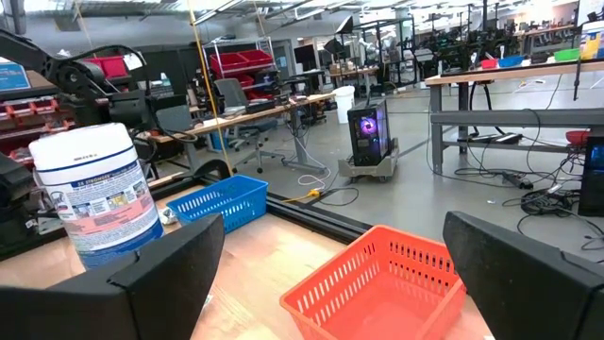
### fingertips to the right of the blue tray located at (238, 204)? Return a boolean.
true

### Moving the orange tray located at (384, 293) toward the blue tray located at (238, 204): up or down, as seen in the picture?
up

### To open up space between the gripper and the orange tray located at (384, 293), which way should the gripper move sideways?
left

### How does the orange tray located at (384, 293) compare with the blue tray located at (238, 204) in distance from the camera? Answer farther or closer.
closer

